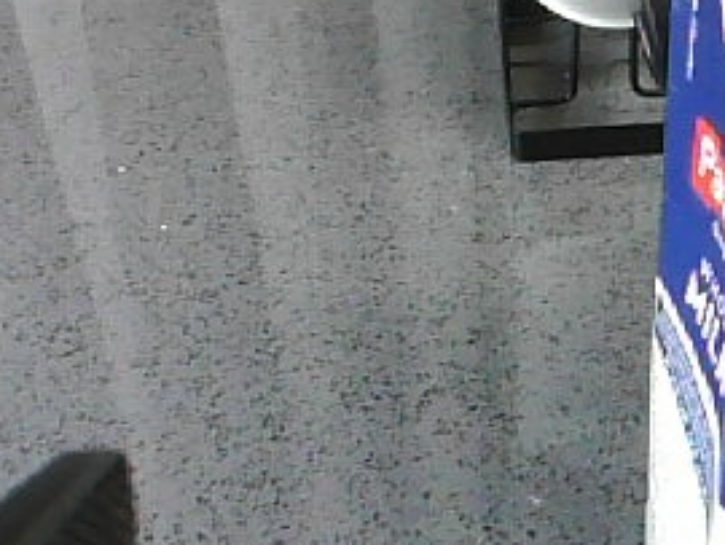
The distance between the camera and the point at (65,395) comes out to 437 mm.
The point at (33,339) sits 461 mm from the camera.
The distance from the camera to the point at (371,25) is 624 mm.
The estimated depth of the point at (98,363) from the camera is 447 mm.
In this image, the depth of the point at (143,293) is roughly 475 mm.
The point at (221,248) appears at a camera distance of 491 mm.
